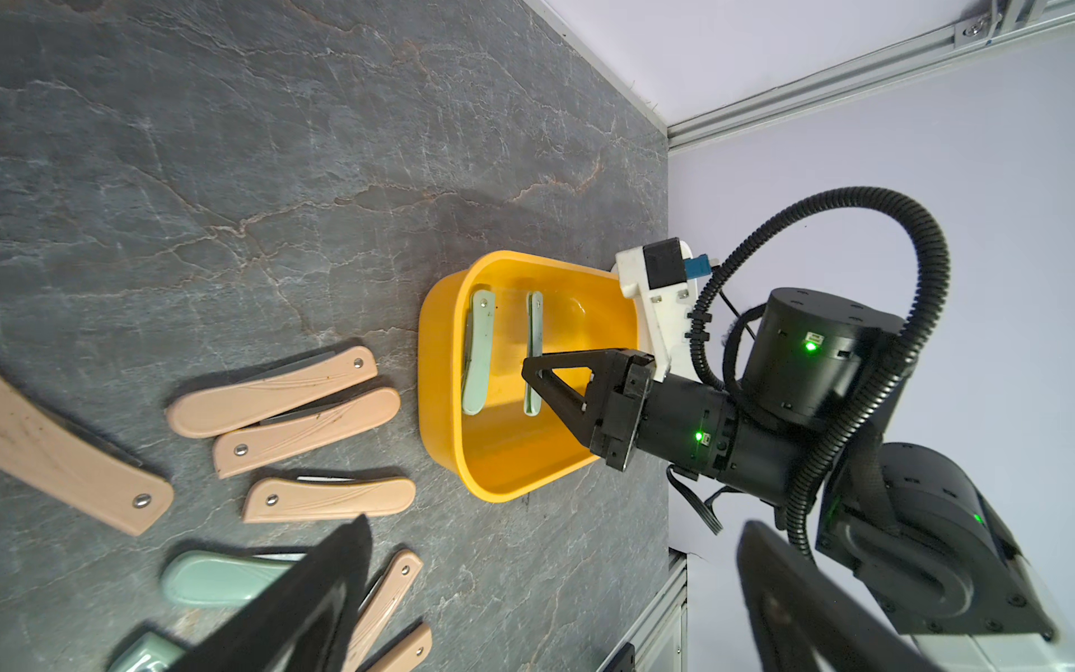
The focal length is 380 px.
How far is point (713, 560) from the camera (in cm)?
68.5
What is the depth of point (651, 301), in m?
0.260
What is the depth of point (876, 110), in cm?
52.5
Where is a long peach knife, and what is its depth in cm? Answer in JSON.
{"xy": [210, 411], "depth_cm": 18.7}
